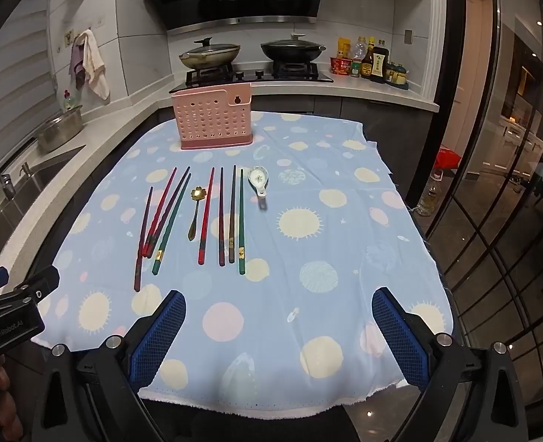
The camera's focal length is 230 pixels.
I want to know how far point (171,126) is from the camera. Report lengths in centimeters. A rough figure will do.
66 centimeters.
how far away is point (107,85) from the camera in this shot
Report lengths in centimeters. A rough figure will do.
72 centimeters.
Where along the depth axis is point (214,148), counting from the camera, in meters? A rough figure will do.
0.53 meters.
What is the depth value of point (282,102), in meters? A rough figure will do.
0.88 meters.
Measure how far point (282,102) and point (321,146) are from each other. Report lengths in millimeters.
474 millimeters.
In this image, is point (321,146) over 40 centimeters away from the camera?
Yes.
